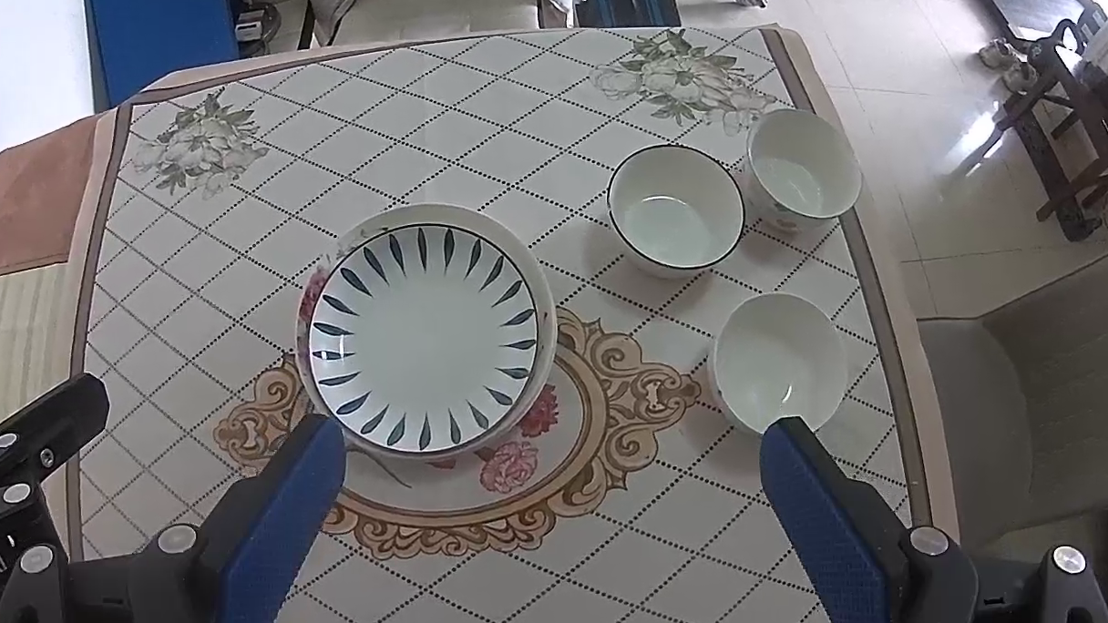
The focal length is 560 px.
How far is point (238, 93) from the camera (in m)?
0.553
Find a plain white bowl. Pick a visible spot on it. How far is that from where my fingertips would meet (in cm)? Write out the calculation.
Where the fingertips would meet: pixel (554, 423), depth ≈ 12.9 cm
Plain white bowl: pixel (679, 213), depth ≈ 49.3 cm
Forward = object depth - fingertip depth = 49.3 - 12.9 = 36.4 cm
Right of the fingertips ≈ 11.5 cm
Down from the fingertips ≈ -8.5 cm
Straight-line distance = √(forward² + right² + down²) = √(36.4² + 11.5² + (-8.5)²) = 39.1 cm
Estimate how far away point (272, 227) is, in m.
0.487
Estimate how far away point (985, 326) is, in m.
0.749
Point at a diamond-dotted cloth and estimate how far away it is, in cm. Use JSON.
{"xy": [663, 607], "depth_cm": 36.7}
